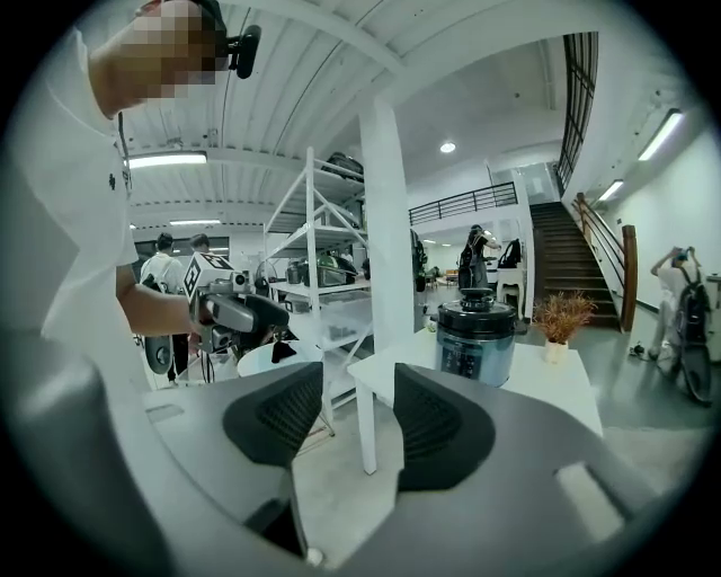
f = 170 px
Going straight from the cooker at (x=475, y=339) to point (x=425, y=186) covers 24.8 feet.
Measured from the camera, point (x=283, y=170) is 7.0 feet away.
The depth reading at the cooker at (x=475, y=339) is 1.2 feet.
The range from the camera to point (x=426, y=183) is 20.2 feet.
